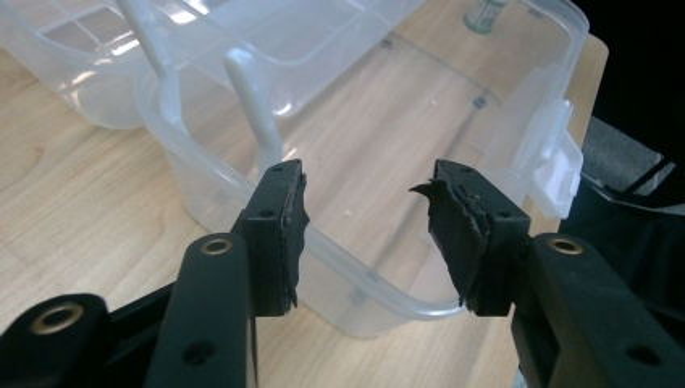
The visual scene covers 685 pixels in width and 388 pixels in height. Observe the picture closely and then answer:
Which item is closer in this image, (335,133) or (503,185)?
(503,185)

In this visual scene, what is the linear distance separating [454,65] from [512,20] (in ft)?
0.431

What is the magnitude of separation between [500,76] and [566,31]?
10.3 centimetres

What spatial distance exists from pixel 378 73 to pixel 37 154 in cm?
29.2

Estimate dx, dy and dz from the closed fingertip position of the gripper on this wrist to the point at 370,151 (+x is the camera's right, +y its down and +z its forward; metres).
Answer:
(0.020, -0.033, 0.198)

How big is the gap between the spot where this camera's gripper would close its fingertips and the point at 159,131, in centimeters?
10.4

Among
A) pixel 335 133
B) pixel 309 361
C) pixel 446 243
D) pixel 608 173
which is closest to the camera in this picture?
pixel 446 243

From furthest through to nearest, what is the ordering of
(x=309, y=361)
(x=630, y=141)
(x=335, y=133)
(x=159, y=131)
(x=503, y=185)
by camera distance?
(x=630, y=141) > (x=335, y=133) > (x=309, y=361) > (x=503, y=185) > (x=159, y=131)

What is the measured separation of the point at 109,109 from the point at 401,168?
0.236 metres

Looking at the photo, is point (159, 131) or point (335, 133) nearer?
point (159, 131)

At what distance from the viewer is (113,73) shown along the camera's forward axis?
11.25 inches

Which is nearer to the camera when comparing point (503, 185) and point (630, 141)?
point (503, 185)

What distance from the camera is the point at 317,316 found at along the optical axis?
0.745ft

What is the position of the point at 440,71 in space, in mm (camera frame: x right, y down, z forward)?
(108, -135, 385)

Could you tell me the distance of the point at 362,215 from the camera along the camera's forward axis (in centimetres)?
27.0

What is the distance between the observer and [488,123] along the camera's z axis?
1.177 ft

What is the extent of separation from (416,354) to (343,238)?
91mm

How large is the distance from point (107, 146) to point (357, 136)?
194 mm

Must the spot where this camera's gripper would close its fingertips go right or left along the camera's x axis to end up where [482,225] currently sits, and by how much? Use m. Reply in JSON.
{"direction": "right", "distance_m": 0.028}

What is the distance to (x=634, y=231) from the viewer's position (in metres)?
0.350

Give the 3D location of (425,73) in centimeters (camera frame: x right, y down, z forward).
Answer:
(9.0, -13.0, 37.8)

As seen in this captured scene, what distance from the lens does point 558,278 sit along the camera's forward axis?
6.3 cm

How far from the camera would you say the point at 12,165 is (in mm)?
233

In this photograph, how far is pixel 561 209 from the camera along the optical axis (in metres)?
0.226

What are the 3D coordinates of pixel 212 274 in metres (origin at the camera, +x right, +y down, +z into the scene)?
(-0.025, 0.015, 0.066)

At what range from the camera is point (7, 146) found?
0.783 ft

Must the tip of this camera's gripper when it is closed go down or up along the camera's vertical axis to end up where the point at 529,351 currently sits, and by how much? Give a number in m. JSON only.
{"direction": "down", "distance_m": 0.036}
